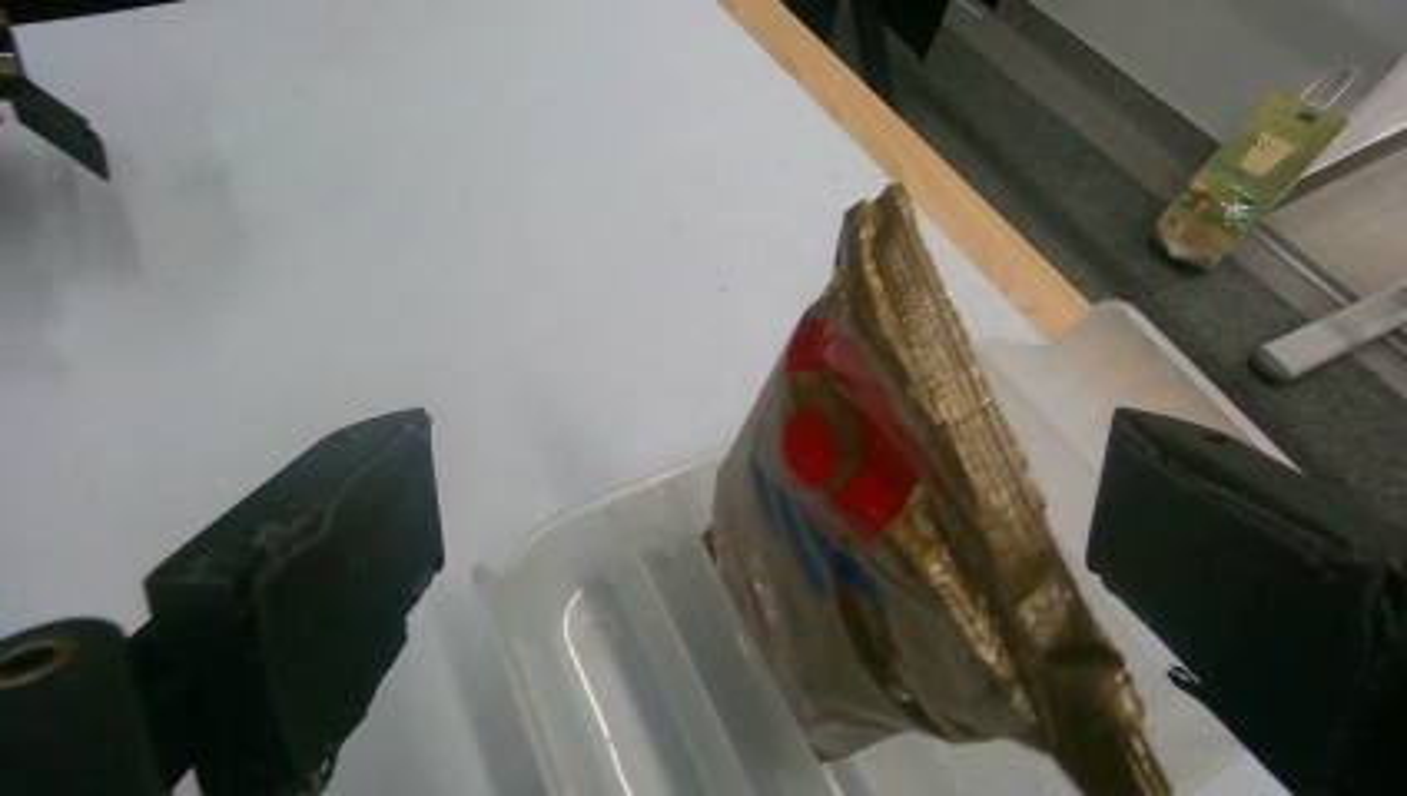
- the small green-and-yellow packet at (1246, 174)_width: 0.14 meters
- the small green-and-yellow packet at (1246, 174) observed depth: 1.28 meters
